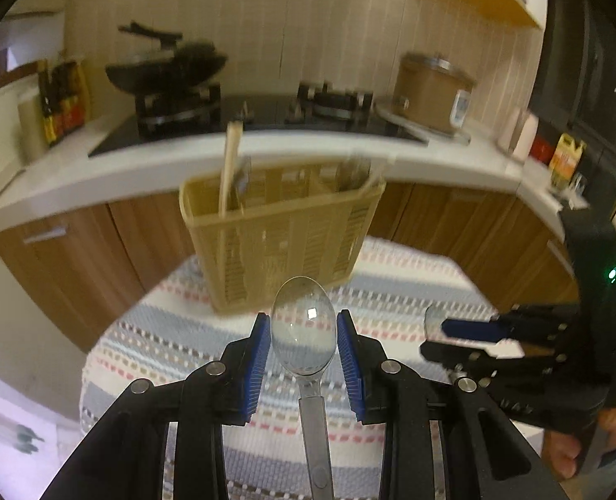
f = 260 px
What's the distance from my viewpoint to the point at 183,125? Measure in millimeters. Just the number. 422
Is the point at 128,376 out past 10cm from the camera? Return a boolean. True
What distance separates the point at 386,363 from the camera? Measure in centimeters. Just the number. 7.5
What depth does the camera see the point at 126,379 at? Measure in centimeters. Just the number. 20.0
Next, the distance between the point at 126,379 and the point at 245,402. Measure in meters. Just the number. 0.246
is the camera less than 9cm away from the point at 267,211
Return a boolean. False
